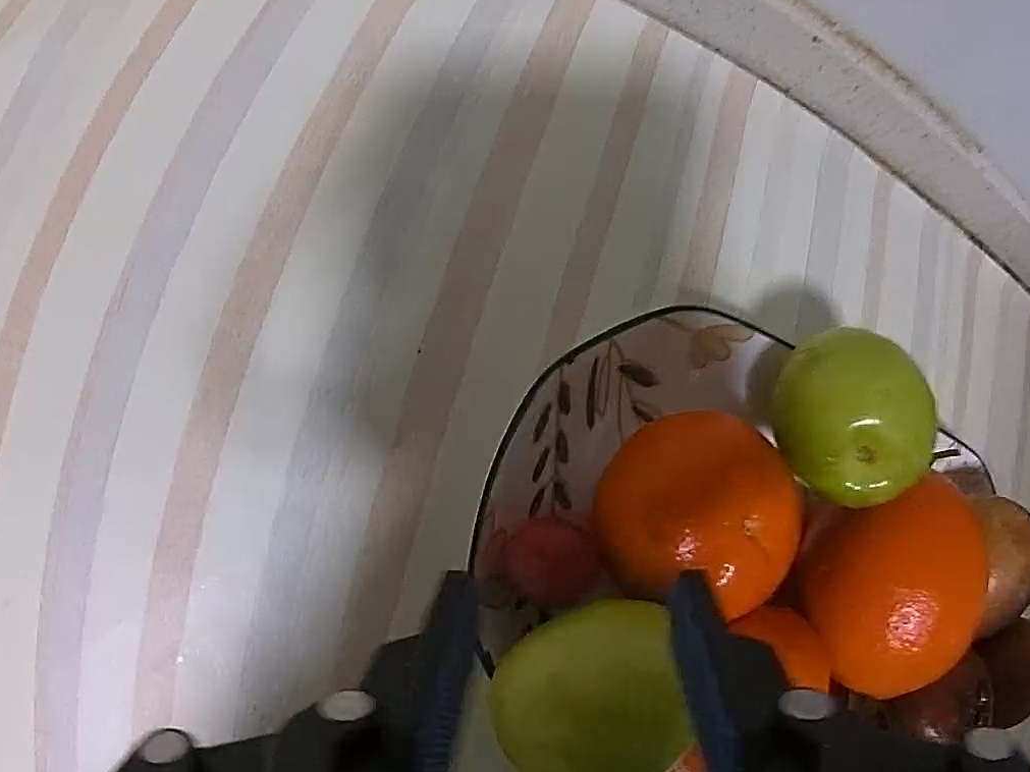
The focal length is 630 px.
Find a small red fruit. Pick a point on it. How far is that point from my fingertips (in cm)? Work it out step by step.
Where the fingertips would meet: pixel (568, 585), depth ≈ 13.1 cm
Small red fruit: pixel (551, 559), depth ≈ 17.2 cm
Forward = object depth − fingertip depth = 17.2 − 13.1 = 4.1 cm
Right of the fingertips ≈ -0.5 cm
Down from the fingertips ≈ 0.3 cm
Distance = √(forward² + right² + down²) = √(4.1² + (-0.5)² + 0.3²) = 4.1 cm
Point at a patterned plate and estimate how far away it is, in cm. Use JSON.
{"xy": [556, 404], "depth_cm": 18.3}
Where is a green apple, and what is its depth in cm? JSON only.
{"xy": [592, 715], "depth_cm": 13.0}
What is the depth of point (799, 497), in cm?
17.6
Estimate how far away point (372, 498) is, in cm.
18.4
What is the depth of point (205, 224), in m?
0.165
